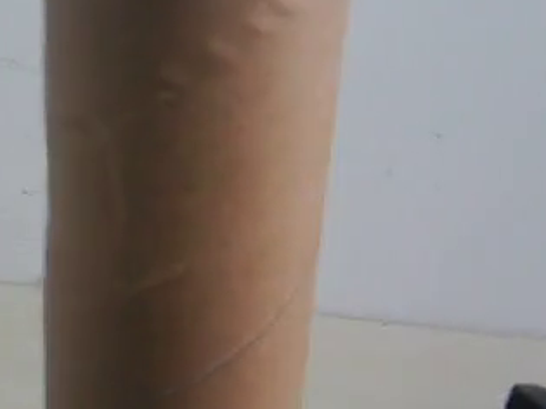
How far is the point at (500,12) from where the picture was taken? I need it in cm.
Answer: 45.9
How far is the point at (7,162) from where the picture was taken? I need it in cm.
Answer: 51.9
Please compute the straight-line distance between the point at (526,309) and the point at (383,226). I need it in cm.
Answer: 10.0
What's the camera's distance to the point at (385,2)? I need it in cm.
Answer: 46.3
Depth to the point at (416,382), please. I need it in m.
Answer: 0.488
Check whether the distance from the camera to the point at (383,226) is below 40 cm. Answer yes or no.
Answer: No
